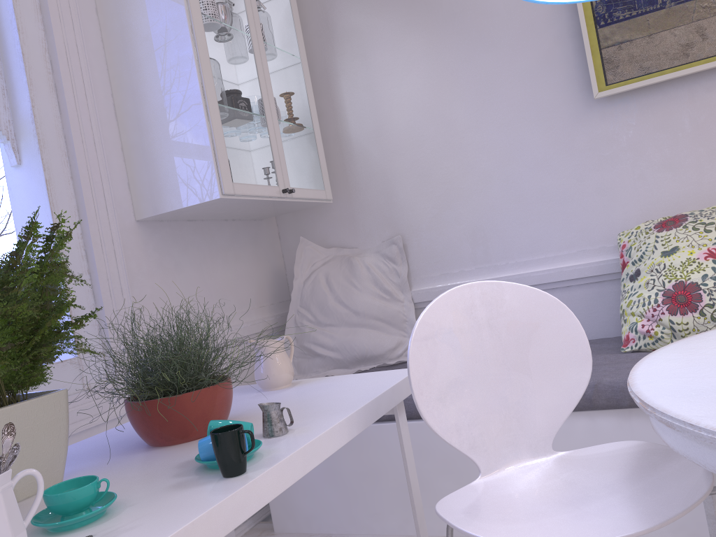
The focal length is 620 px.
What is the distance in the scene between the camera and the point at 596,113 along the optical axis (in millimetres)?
2440

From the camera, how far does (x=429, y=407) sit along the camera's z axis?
1.25m

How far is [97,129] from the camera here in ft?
6.98

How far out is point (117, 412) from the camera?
6.60ft

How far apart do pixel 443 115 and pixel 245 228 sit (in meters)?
1.02

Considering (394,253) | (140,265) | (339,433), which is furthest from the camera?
(394,253)

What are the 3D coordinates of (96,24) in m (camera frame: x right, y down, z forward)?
(-0.94, -0.87, 2.23)

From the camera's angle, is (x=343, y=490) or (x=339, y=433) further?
(x=343, y=490)

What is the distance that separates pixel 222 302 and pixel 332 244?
2.07 feet

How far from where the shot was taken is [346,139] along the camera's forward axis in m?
2.90

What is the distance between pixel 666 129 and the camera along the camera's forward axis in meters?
2.34

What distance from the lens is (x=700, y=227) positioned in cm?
205

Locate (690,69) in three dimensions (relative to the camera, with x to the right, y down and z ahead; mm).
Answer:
(1199, -717, 2236)

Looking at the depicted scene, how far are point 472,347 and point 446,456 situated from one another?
79 cm

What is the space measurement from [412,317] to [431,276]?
0.20 metres

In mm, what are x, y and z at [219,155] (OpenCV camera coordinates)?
(-467, -380, 2087)

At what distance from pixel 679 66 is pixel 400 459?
1.73 m

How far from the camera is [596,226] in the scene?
247 cm

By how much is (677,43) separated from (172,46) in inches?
70.8

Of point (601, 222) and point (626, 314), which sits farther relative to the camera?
point (601, 222)

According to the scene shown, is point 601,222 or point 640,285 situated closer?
point 640,285

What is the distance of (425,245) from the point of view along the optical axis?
277cm

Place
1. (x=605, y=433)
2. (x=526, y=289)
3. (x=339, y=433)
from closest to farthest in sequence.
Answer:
1. (x=339, y=433)
2. (x=526, y=289)
3. (x=605, y=433)
